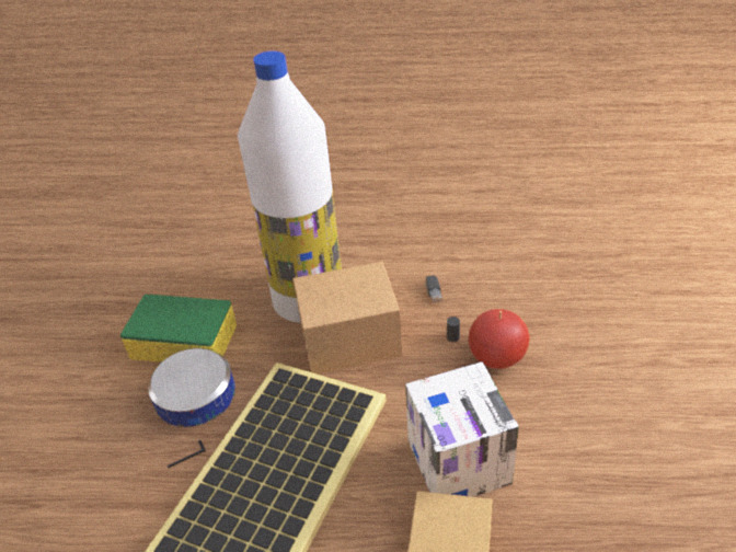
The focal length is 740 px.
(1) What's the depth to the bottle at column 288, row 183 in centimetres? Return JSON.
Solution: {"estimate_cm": 75}
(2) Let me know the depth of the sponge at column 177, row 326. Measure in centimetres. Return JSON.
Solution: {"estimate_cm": 83}
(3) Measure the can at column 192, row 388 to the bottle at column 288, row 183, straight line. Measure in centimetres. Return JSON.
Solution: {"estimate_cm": 23}
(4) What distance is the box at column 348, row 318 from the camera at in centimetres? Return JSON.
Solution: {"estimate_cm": 78}
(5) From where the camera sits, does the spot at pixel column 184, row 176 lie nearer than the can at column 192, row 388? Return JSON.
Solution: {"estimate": false}
